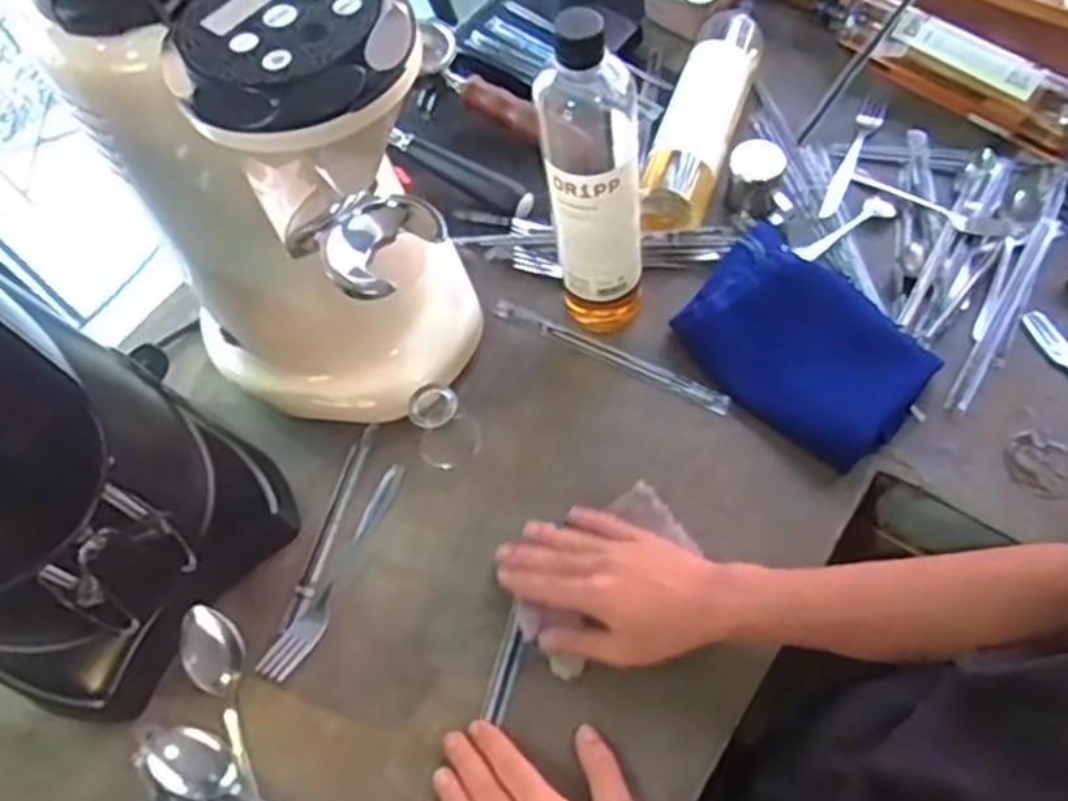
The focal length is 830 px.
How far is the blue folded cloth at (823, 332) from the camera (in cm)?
66.6
